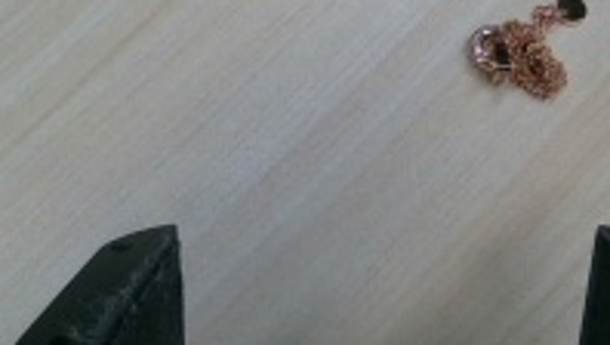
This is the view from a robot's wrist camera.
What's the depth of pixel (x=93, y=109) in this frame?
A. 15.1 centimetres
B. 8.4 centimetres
A. 15.1 centimetres
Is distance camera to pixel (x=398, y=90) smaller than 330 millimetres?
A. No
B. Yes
B. Yes
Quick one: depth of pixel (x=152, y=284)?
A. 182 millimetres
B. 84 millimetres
B. 84 millimetres
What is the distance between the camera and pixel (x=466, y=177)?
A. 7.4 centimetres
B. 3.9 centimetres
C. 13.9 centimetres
C. 13.9 centimetres
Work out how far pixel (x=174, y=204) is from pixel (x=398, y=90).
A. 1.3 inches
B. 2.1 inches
B. 2.1 inches
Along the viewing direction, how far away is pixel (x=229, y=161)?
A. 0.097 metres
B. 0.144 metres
B. 0.144 metres
